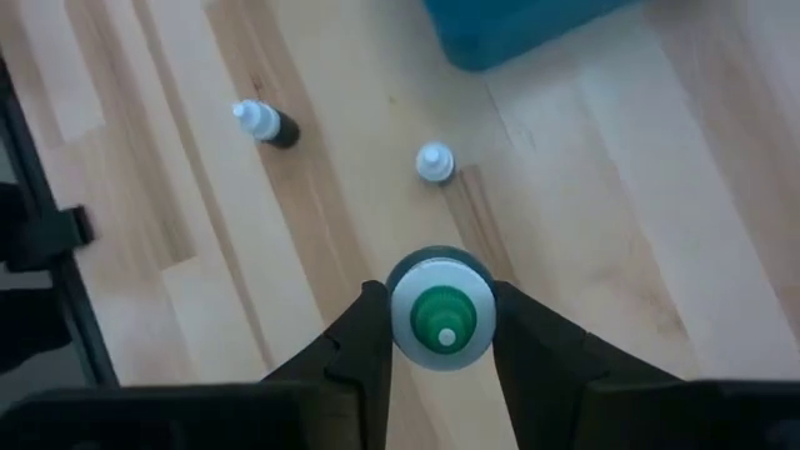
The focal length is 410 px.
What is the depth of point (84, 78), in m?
0.258
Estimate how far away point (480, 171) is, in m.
0.221
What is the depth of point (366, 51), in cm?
23.0
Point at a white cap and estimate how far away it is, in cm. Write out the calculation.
Position in the image: (256, 114)
Endpoints: (237, 104), (276, 132)
Span in pixels = √((276 − 237)² + (132 − 104)²) = 48 px
True span ≈ 2.3 cm
Depth = focal length × true span ÷ span in pixels = 410 × 2.3 ÷ 48 = 19.6 cm
